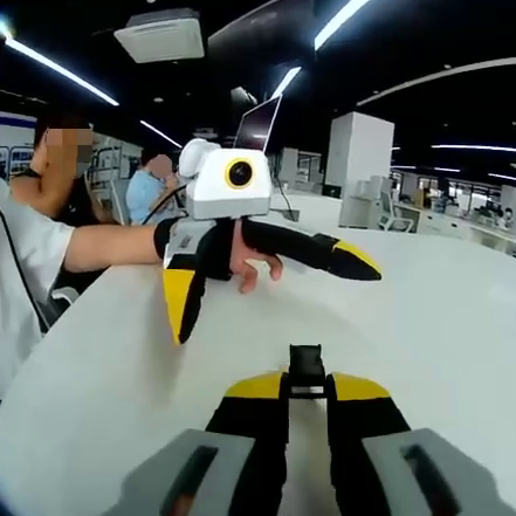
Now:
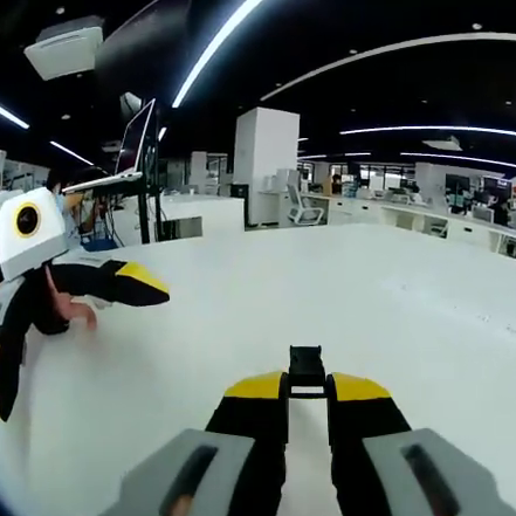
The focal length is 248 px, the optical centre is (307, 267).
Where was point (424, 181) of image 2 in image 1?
[508, 206]
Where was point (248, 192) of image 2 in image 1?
[340, 194]
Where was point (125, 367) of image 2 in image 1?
[319, 311]
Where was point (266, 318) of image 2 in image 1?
[419, 293]
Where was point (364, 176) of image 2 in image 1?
[451, 193]
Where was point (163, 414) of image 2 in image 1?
[372, 344]
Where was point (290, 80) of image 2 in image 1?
[387, 88]
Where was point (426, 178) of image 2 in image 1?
[511, 203]
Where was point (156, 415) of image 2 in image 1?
[366, 344]
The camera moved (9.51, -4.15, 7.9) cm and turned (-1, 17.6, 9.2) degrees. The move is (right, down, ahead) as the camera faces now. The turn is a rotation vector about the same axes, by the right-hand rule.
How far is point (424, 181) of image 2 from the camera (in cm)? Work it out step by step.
Same point in image 1: (508, 206)
Lens distortion: too large to triangulate
Depth by eye ≈ 462.5 cm
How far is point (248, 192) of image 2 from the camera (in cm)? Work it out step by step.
Same point in image 1: (340, 194)
Lens distortion: small
Corrected for the turn = (340, 194) rotated by (1, -17.6, -9.2) degrees = (251, 190)
Disparity in x = 251 − 248 = 3 px, too small to triangulate
Depth by eye ≈ 471.5 cm
